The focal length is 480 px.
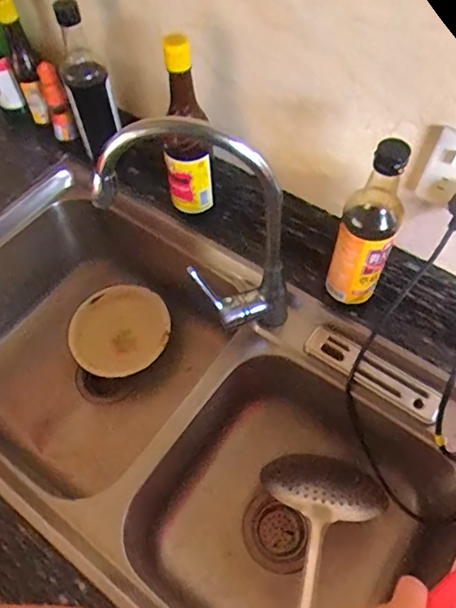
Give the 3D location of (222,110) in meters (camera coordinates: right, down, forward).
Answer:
(-0.008, -0.269, 0.673)

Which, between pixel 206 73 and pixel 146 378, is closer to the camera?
pixel 206 73

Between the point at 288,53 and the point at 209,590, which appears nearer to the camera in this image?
the point at 288,53

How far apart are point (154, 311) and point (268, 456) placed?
0.32 metres

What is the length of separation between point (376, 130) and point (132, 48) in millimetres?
394

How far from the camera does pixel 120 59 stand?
70.4cm

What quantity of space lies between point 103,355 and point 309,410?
0.36m

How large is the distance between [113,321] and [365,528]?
51.7 cm

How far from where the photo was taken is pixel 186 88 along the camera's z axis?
22.28 inches

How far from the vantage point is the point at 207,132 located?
441mm

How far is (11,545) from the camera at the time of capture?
525 millimetres

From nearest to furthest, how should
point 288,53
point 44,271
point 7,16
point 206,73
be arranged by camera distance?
point 288,53 → point 206,73 → point 7,16 → point 44,271

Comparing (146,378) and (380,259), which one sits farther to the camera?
(146,378)

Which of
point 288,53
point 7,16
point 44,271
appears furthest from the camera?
point 44,271

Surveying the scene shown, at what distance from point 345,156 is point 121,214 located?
1.478 feet

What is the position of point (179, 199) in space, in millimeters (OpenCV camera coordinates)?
(-70, -149, 689)

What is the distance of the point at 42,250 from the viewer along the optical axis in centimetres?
83.3

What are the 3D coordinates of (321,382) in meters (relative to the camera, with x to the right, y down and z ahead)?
(0.134, 0.112, 0.697)

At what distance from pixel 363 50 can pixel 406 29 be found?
1.67 inches

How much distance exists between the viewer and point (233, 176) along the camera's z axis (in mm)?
708

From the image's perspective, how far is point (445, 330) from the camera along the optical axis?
1.999 ft

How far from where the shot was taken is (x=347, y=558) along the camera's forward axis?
0.67m

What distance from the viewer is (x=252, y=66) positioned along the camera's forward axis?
56.2cm
